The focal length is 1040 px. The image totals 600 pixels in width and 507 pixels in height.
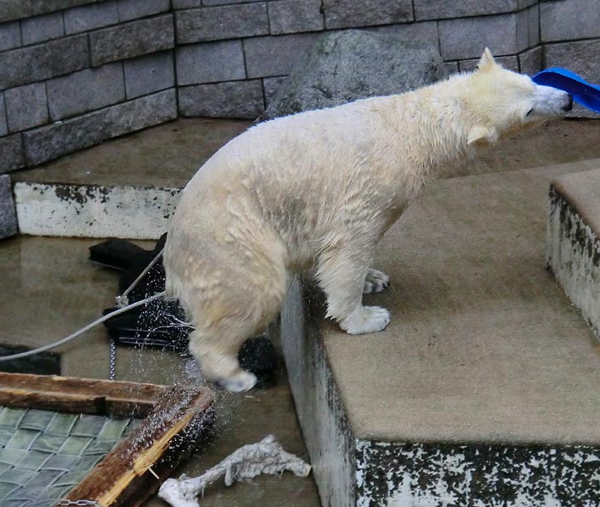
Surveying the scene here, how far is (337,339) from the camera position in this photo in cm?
375

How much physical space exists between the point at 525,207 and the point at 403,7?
2332 mm

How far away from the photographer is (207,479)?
391 centimetres

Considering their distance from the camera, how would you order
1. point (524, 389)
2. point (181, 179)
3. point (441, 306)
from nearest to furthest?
point (524, 389)
point (441, 306)
point (181, 179)

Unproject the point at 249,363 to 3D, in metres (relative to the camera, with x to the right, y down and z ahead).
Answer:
(-0.23, 0.50, 4.76)

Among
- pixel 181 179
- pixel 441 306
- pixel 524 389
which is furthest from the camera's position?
pixel 181 179

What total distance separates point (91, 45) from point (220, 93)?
981mm

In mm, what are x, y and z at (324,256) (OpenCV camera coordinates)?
(89, 11, 3730)

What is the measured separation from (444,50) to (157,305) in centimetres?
287

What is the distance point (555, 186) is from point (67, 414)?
7.22 feet

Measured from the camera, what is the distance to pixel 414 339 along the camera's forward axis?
3.71 m

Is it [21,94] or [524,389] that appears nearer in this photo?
[524,389]

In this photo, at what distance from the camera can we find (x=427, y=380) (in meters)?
3.39

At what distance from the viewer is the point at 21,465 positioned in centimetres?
402

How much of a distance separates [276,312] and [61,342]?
1259mm

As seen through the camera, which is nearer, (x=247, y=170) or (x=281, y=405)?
(x=247, y=170)

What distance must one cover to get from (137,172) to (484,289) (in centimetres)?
298

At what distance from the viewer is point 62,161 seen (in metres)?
6.60

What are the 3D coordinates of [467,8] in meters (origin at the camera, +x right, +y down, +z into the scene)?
(1.08, -1.58, 6.75)

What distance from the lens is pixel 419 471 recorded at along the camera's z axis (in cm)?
305

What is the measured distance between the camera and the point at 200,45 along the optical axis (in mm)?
7099

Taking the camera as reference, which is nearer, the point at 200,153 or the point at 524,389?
the point at 524,389

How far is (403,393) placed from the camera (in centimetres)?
330
